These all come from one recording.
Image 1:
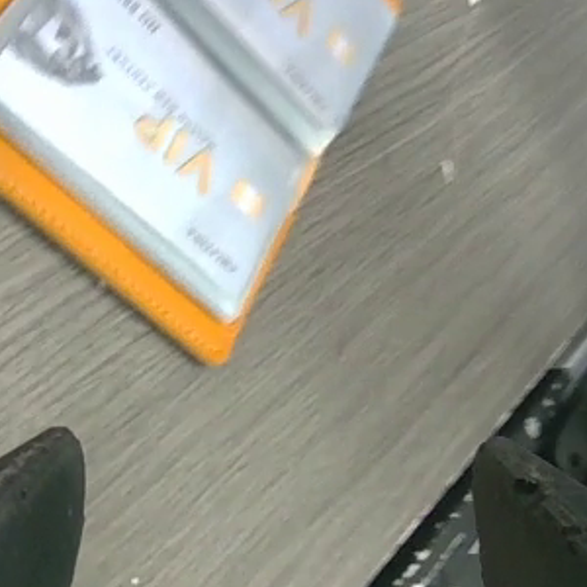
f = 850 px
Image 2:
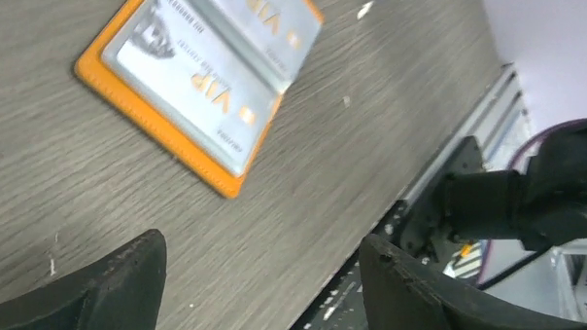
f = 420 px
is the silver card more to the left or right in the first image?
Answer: left
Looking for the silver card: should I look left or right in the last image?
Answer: left
